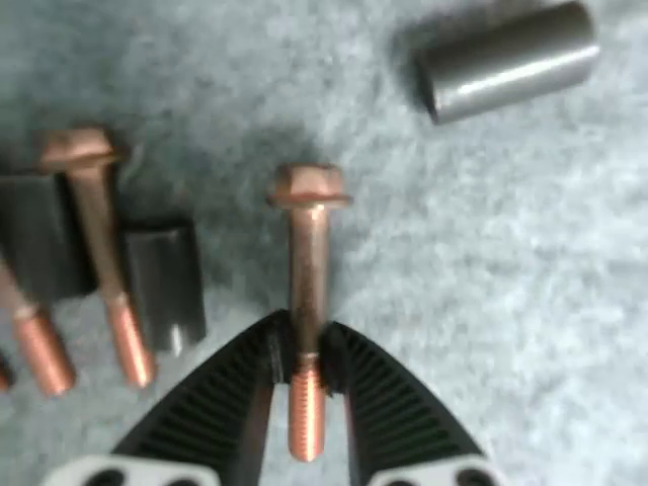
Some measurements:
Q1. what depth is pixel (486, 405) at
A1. About 139 mm.

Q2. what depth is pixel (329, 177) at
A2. About 107 mm.

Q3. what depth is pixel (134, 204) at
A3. About 129 mm.

